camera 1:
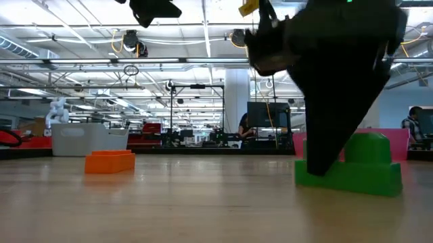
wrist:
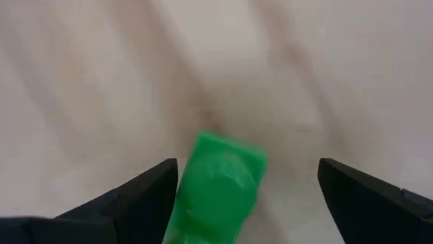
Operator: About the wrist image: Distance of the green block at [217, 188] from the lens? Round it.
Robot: 9 cm
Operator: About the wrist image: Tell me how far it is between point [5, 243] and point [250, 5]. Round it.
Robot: 11 cm
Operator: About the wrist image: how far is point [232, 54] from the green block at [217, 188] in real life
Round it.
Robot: 6 cm
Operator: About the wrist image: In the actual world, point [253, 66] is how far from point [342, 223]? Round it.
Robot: 8 cm
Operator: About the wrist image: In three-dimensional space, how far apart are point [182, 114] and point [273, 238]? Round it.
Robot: 8 cm
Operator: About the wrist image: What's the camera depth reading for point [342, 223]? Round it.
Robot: 9 cm
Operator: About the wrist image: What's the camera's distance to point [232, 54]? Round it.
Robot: 11 cm
